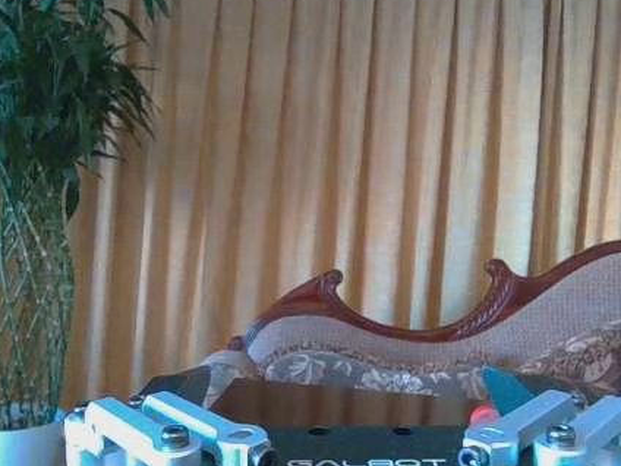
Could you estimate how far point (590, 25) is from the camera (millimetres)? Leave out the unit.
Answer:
2488
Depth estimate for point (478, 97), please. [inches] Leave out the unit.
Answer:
98.0
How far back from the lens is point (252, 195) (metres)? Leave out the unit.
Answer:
2.556
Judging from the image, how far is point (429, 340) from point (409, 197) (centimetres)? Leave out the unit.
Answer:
76.7
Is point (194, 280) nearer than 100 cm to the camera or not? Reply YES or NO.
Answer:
NO
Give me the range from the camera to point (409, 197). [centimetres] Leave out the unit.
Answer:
251.0
